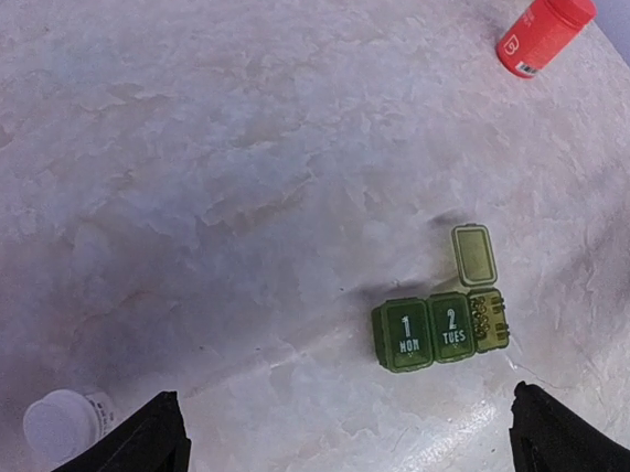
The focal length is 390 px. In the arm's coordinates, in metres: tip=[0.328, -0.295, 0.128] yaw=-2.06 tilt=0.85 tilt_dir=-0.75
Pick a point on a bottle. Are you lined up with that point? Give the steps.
Bottle: pixel (556, 17)
Spot straight below the gripper: (285, 387)
Offset right in the picture ≈ 0.212 m
Offset up in the picture ≈ 0.281 m
Picture right, in the arm's axes = (cos(yaw), sin(yaw)) = (cos(-2.06), sin(-2.06)) = (-0.470, -0.883)
Picture up, in the arm's axes = (-sin(yaw), cos(yaw)) = (0.883, -0.470)
Move = offset right · picture right + offset up · picture up = 0.212 · (-0.470, -0.883) + 0.281 · (0.883, -0.470) = (0.148, -0.319) m
Target = tip + move = (0.328, -0.295) + (0.148, -0.319) = (0.476, -0.614) m
Distance to move = √(0.148² + (-0.319)²) = 0.352 m
Lined up (within 0.02 m)? 0.352 ≥ 0.02, so no
